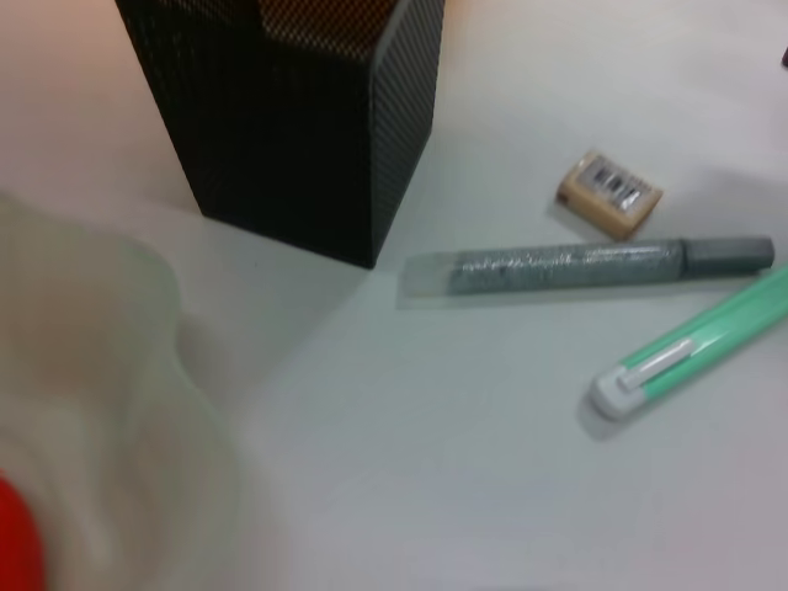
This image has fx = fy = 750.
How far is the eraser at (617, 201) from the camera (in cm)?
27.6
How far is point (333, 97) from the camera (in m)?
0.20
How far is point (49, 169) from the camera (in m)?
0.30
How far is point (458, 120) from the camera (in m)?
0.31
